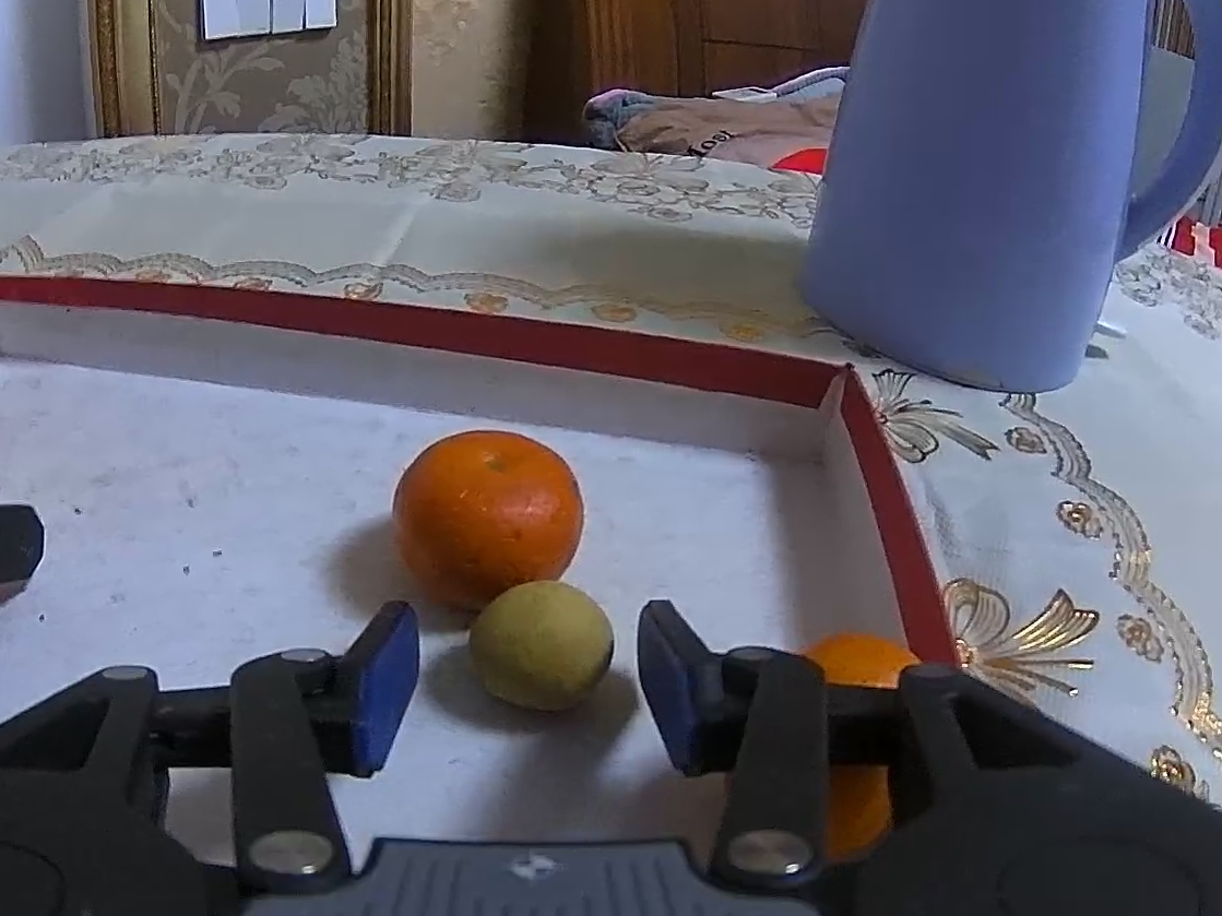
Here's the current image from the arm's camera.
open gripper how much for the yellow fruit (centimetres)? 2.8 cm
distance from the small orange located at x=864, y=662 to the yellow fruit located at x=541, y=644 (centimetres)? 6.2 cm
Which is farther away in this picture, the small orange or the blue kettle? the blue kettle
